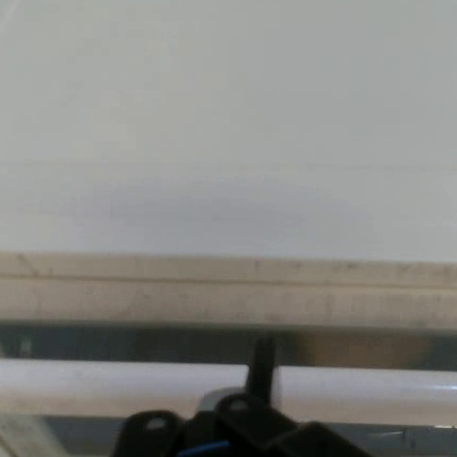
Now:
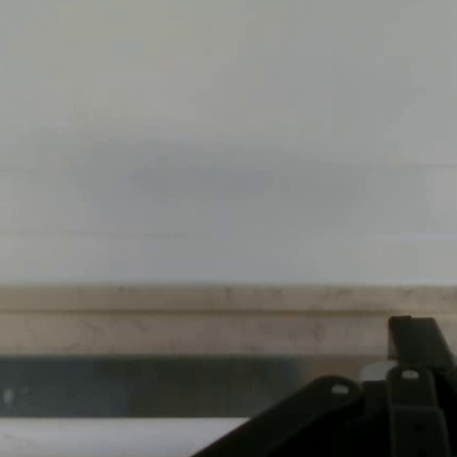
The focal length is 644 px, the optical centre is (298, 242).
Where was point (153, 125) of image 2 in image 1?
[194, 131]
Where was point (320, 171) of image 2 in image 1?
[334, 170]
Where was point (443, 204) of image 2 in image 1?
[437, 198]
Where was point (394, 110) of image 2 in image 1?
[397, 123]
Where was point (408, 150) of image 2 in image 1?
[408, 154]
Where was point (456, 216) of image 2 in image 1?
[447, 208]
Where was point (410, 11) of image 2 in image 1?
[413, 42]
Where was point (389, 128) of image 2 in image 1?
[392, 137]
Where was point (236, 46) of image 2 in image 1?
[264, 69]
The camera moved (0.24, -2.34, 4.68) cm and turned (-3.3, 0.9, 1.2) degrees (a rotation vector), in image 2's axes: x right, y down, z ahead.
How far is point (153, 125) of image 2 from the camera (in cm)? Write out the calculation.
Same point in image 1: (194, 131)
Lens distortion: small
With the camera's turn undone = (194, 131) rotated by (3.3, -0.9, -1.2) degrees = (180, 94)
Disparity in y = 94 - 125 = -31 px
Pixels from centre = 94 - 242 = -148 px
Depth = (focal length * move down - pixels from centre * move ahead) / disparity = (644 * (-2.34) - (-148) * 4.68) / (-31) = (-1506.96 - (-692.64)) / (-31) = -814.32 / (-31) = 26.3 cm
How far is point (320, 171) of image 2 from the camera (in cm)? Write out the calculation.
Same point in image 1: (334, 170)
Lens distortion: small
With the camera's turn undone = (334, 170) rotated by (3.3, -0.9, -1.2) degrees = (322, 132)
Disparity in y = 132 - 171 = -39 px
Pixels from centre = 132 - 242 = -110 px
Depth = (focal length * move down - pixels from centre * move ahead) / disparity = (644 * (-2.34) - (-110) * 4.68) / (-39) = (-1506.96 - (-514.8)) / (-39) = -992.16 / (-39) = 25.4 cm
